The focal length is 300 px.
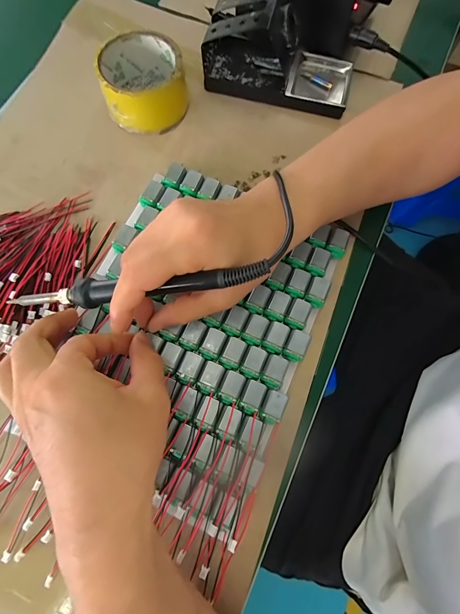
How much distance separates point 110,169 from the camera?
0.320 m

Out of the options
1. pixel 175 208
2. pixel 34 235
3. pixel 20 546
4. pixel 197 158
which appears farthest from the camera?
pixel 197 158

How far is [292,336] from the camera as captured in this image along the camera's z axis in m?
0.267

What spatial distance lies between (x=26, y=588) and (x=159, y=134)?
0.420m

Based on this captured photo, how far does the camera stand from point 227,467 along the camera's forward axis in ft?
0.783

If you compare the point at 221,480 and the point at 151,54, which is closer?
the point at 221,480

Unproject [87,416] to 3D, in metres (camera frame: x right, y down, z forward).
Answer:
(-0.076, 0.058, 0.161)

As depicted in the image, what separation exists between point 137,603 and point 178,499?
0.285 feet

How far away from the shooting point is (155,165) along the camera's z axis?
0.322m

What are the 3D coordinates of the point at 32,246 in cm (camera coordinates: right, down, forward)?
(-18.7, -5.7, 28.6)

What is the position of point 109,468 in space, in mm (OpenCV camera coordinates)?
(-62, 83, 156)

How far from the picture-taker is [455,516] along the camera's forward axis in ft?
0.845

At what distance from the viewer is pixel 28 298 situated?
23.8 centimetres

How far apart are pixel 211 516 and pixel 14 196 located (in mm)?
354

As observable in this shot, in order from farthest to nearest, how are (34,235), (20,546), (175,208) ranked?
(34,235)
(20,546)
(175,208)

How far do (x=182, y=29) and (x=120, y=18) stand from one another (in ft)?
0.243

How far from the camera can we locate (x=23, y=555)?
22.8 cm

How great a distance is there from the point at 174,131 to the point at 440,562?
18.35 inches

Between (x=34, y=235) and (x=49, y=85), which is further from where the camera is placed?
(x=49, y=85)

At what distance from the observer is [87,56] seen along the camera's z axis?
360mm

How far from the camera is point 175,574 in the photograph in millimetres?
181

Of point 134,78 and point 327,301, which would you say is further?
point 134,78
